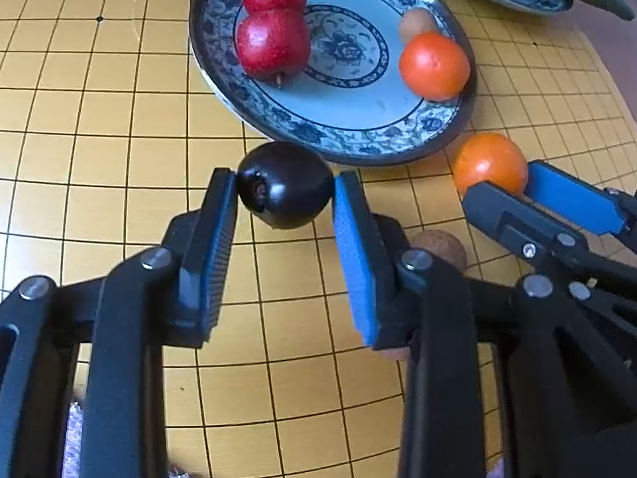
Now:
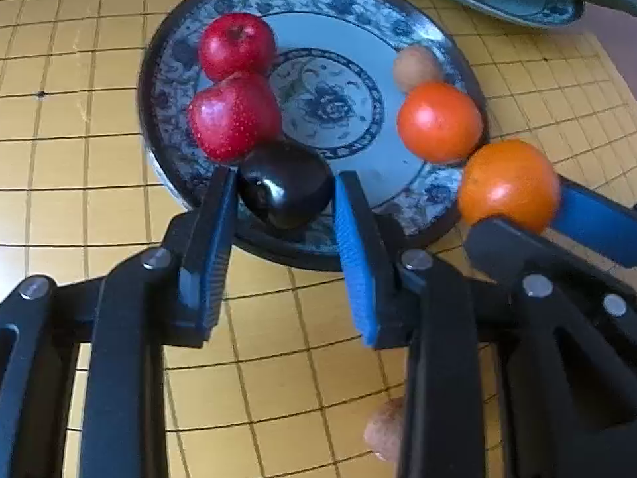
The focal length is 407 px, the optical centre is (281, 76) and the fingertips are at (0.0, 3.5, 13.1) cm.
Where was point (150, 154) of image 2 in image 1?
[196, 65]
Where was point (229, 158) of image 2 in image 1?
[264, 74]
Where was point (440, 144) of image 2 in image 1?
[435, 79]
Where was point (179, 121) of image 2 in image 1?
[221, 45]
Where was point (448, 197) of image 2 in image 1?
[440, 126]
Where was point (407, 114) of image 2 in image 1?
[408, 55]
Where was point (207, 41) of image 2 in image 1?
out of view
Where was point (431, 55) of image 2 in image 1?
[431, 18]
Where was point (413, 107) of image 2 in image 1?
[413, 49]
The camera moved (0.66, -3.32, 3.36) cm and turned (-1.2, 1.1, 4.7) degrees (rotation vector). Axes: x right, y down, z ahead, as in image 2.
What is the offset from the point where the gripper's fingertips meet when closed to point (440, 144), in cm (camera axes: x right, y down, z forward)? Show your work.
Same point in image 1: (435, 79)
Lens distortion: small
Corrected for the turn = (435, 79) rotated by (1.2, -1.1, -4.7) degrees = (426, 58)
Shift in y = 58 - 144 = -86 px
Pixels from centre = 58 - 76 = -18 px
Depth = (focal length · move down - pixels from centre · move ahead) / shift = (407 · (-3.32) - (-18) · 3.36) / (-86) = (-1351.24 - (-60.48)) / (-86) = -1290.76 / (-86) = 15.0 cm
Right of the camera ≈ 6.3 cm
Down from the camera ≈ 2.7 cm
From the fingertips = (right, down, depth) - fingertips = (6.3, 2.7, 15.0) - (0.0, 3.5, 13.1) = (6.3, -0.8, 1.9) cm
Between the fingers? no
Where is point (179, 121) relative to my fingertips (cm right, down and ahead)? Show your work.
Same point in image 1: (221, 45)
Lens distortion: small
Corrected for the turn = (221, 45) rotated by (1.2, -1.1, -4.7) degrees = (210, 42)
Shift in y = 42 - 121 = -79 px
Pixels from centre = 42 - 76 = -34 px
Depth = (focal length · move down - pixels from centre · move ahead) / shift = (407 · (-3.32) - (-34) · 3.36) / (-79) = (-1351.24 - (-114.24)) / (-79) = -1237 / (-79) = 15.7 cm
Right of the camera = (x - centre x) · depth / focal length = (179 - 281) · 15.7 / 407 = -3.9 cm
Down from the camera = (y - centre y) · depth / focal length = (121 - 76) · 15.7 / 407 = 1.7 cm
From the fingertips = (right, down, depth) - fingertips = (-3.9, 1.7, 15.7) - (0.0, 3.5, 13.1) = (-3.9, -1.8, 2.6) cm
Between the fingers? no
